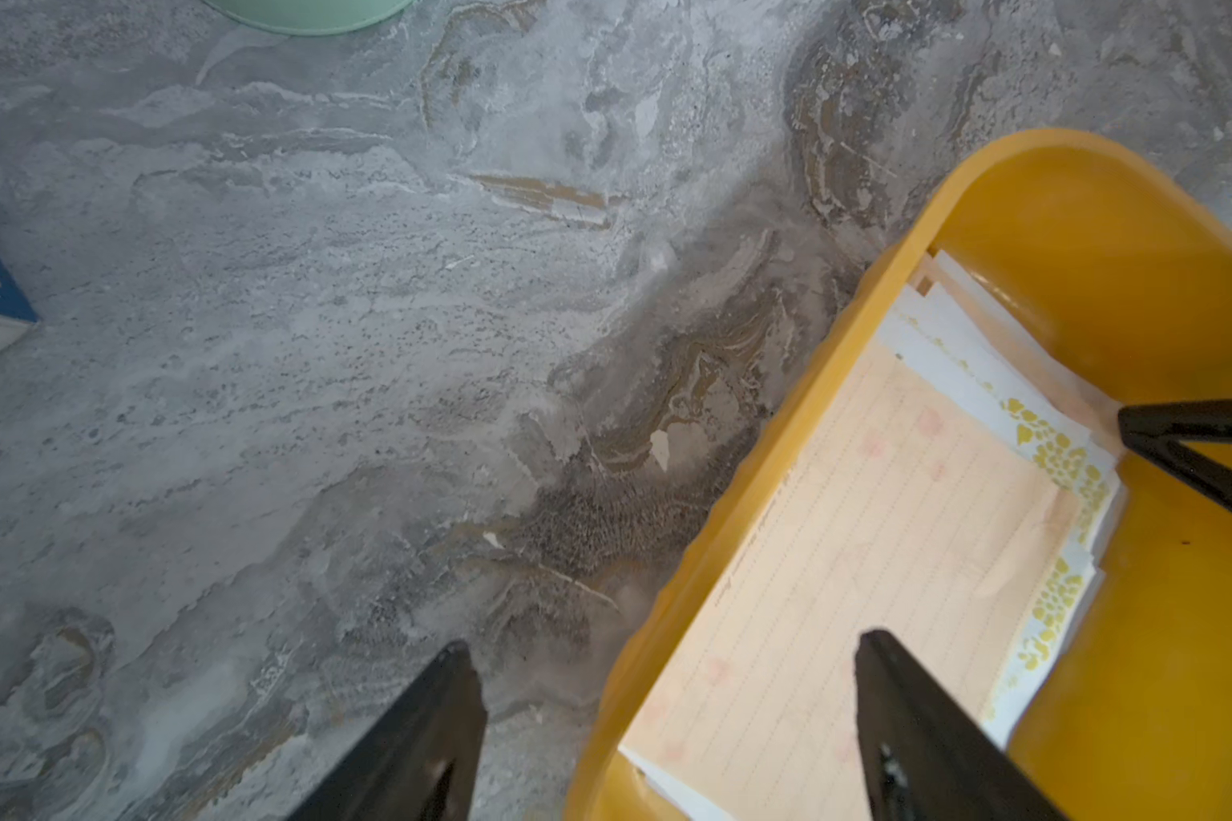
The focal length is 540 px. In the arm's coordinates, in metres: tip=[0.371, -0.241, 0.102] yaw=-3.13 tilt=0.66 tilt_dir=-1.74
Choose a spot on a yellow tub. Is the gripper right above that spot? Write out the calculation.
Yellow tub: pixel (1197, 705)
Where the gripper would land: (633, 562)
Gap right in the picture ≈ 0.172 m
Gap up in the picture ≈ -0.038 m
Picture right, in the arm's axes = (cos(yaw), sin(yaw)) = (cos(-3.13), sin(-3.13)) = (-1.000, -0.012)
Picture up, in the arm's axes = (-sin(yaw), cos(yaw)) = (0.012, -1.000)
Move = gap right × picture right + gap up × picture up = 0.172 × (-1.000, -0.012) + (-0.038) × (0.012, -1.000) = (-0.172, 0.036) m
New position = tip + move = (0.371, -0.241) + (-0.172, 0.036) = (0.199, -0.205) m
Distance to move = √((-0.172)² + 0.036²) = 0.176 m
Lined up (within 0.02 m)? 0.176 ≥ 0.02, so no
